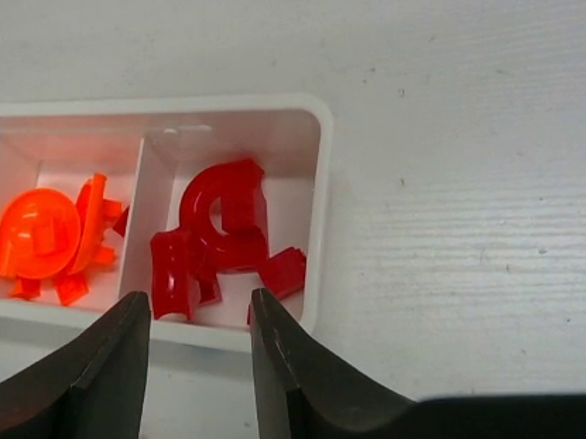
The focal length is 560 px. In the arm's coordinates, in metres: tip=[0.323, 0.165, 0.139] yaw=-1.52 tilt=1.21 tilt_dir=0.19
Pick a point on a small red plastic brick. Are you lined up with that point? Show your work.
Small red plastic brick: pixel (283, 271)
Going straight down, the gripper lands at: (298, 344)
Error right in the image ≈ 0.000 m
Error up in the image ≈ 0.029 m
Image right, in the arm's axes = (cos(yaw), sin(yaw)) = (cos(-1.52), sin(-1.52)) = (0.051, -0.999)
Image up, in the arm's axes = (-sin(yaw), cos(yaw)) = (0.999, 0.051)
Move = error right × image right + error up × image up = 0.000 × (0.051, -0.999) + 0.029 × (0.999, 0.051) = (0.029, 0.001) m
Goal = tip + move = (0.323, 0.165) + (0.029, 0.001) = (0.352, 0.166) m
Length of the move = √(0.029² + 0.001²) = 0.029 m
Lined up (within 0.02 m)? 0.029 ≥ 0.02, so no
